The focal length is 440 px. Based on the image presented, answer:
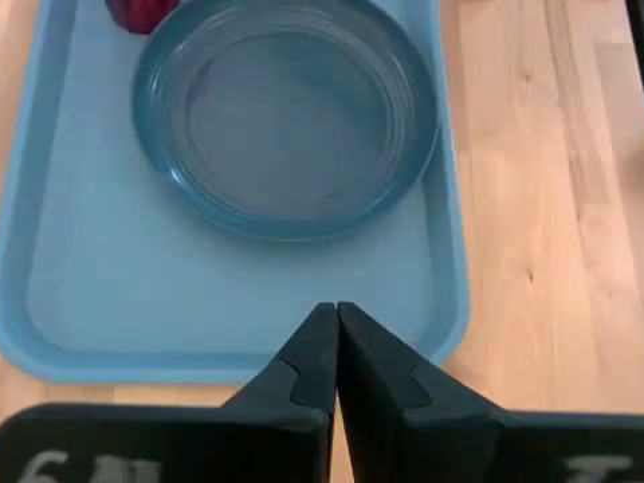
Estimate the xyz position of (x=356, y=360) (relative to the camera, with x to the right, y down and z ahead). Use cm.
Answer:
(0.6, 2.2, 8.0)

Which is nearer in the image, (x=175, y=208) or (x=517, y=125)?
(x=175, y=208)

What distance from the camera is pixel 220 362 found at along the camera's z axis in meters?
0.306

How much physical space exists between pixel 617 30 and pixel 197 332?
1.682 feet

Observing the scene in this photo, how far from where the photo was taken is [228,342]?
317 millimetres

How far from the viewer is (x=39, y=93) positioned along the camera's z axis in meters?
0.332

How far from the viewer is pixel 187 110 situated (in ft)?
1.185

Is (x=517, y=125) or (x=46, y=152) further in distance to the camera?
(x=517, y=125)

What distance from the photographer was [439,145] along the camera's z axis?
14.92 inches

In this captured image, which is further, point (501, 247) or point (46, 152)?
point (501, 247)

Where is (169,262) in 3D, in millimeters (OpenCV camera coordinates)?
(-118, 16, 327)

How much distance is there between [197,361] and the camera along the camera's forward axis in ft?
0.994

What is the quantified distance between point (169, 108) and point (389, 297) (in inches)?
9.36

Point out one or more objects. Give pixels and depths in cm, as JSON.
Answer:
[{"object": "tray", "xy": [63, 270], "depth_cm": 31.3}]

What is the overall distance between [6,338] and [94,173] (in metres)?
0.138

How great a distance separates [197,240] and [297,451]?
31.5 centimetres

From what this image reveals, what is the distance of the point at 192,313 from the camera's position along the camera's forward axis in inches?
12.56

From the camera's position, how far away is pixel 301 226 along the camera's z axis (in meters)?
0.345
